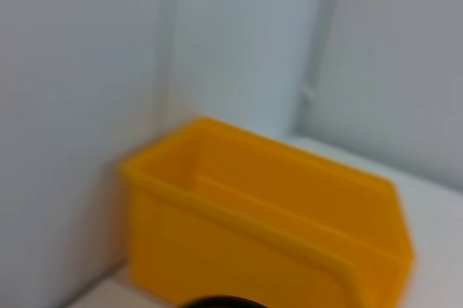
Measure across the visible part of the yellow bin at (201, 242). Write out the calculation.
Real span ≈ 22.2 cm
Opposite edges: (131, 190), (403, 287)
Span in pixels = √((403 − 131)² + (287 − 190)²) = 289 px
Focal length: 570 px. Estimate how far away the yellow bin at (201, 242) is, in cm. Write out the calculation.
Distance from the camera = focal length × real span / span in pixels = 570 × 22.2 / 289 = 43.8 cm
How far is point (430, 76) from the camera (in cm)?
72.4
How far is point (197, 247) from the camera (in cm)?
43.1
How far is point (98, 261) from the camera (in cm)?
49.8
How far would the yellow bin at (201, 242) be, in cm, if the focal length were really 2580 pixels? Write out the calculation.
Distance from the camera = focal length × real span / span in pixels = 2580 × 22.2 / 289 = 198.2 cm
